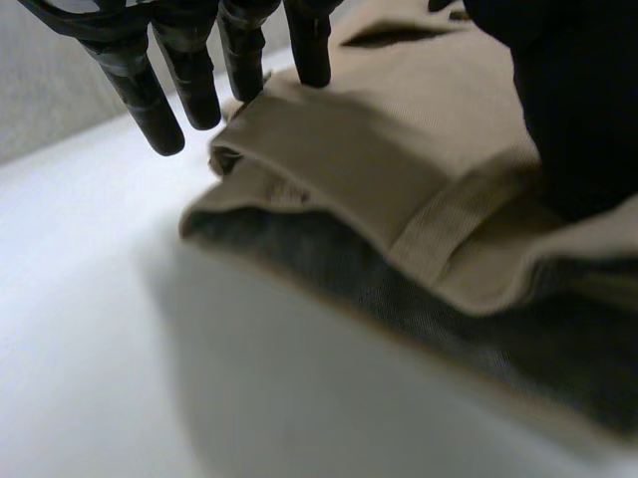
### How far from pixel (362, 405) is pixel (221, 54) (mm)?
596mm

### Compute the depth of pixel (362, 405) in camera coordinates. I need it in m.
0.220m

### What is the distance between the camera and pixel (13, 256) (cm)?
35.5cm

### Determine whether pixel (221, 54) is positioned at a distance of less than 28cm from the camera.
No

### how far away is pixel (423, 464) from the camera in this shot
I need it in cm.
19.3cm

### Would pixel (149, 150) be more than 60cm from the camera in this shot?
No

